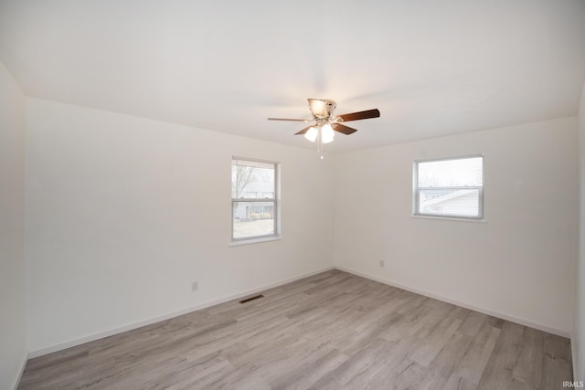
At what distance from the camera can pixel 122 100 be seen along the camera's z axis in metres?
2.22

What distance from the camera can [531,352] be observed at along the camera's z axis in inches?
91.0

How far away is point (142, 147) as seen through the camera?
8.86ft

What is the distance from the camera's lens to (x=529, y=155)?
9.09 feet

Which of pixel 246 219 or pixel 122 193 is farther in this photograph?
pixel 246 219

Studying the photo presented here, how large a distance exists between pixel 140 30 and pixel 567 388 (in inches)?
155

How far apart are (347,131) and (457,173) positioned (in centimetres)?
214

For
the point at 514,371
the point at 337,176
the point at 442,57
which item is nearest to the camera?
the point at 442,57

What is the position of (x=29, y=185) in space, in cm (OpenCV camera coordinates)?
(-238, -8, 212)

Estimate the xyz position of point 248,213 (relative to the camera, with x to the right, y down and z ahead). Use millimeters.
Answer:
(-718, 296, 3789)

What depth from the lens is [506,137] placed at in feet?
9.54

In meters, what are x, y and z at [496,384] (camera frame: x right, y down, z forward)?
(1.68, 1.55, 1.92)

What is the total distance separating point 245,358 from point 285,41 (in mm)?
2605

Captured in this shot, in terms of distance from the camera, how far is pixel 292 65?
1.59 metres

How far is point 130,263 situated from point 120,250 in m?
0.18

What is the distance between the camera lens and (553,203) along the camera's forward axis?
263 cm

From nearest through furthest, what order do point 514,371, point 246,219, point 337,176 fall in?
1. point 514,371
2. point 246,219
3. point 337,176

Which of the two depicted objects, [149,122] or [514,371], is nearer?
[514,371]

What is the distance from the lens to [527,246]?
9.13ft

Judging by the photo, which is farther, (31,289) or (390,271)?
(390,271)

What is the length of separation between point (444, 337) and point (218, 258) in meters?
2.90

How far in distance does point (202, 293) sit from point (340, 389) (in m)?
2.08

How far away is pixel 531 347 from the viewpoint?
7.80 ft
